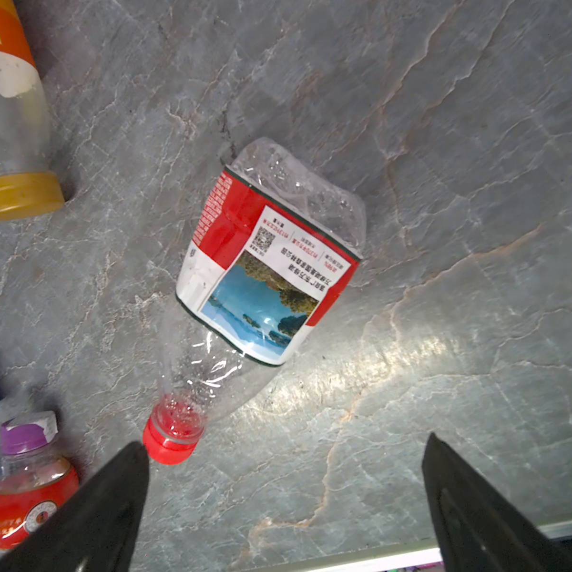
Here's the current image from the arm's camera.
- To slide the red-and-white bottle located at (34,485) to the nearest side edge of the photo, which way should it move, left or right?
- Left
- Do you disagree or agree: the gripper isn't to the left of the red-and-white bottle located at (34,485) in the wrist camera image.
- Agree
